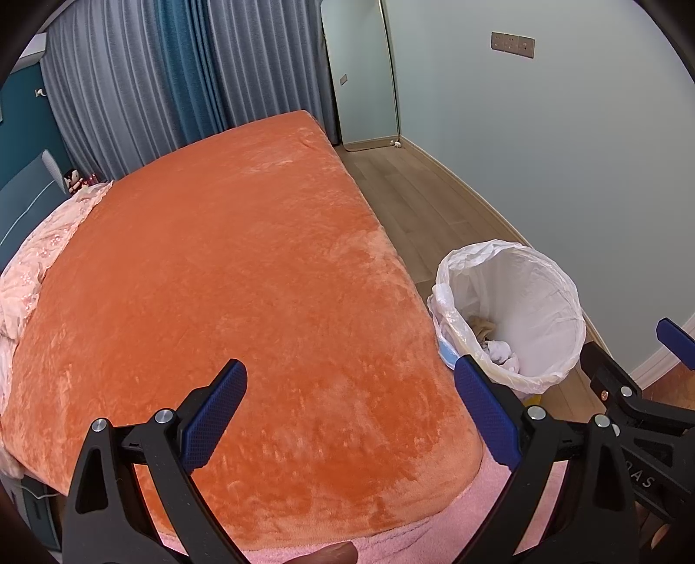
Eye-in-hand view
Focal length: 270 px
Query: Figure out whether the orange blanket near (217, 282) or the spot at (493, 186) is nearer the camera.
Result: The orange blanket near (217, 282).
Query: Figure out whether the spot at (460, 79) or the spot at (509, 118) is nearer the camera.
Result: The spot at (509, 118).
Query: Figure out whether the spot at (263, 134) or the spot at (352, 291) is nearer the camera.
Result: The spot at (352, 291).
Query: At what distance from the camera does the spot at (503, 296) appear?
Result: Approx. 457 mm.
